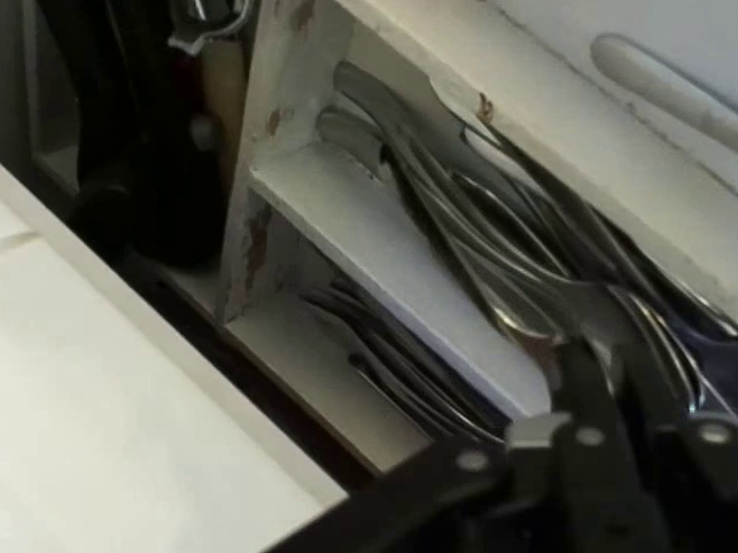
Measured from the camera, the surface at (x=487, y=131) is 10 in away.
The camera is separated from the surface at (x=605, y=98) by 9 in.
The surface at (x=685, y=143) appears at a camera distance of 9 in.
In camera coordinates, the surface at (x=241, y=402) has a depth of 7 in.
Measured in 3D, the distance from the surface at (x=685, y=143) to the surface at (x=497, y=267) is 3 in.
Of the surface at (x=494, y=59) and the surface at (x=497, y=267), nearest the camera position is the surface at (x=494, y=59).
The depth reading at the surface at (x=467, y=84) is 8 in.
